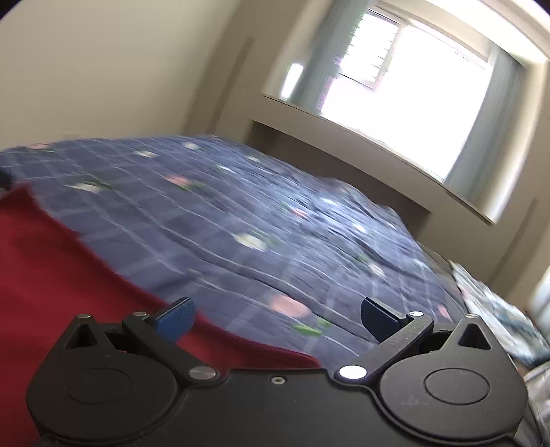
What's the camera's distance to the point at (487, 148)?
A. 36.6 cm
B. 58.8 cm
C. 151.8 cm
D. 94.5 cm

C

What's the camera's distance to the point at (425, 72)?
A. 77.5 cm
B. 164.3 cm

B

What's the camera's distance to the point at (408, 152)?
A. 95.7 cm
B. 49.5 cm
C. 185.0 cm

C

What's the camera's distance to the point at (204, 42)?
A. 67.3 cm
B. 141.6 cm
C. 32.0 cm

B

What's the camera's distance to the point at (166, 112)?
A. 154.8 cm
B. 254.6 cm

A

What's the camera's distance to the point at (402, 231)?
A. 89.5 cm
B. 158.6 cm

A

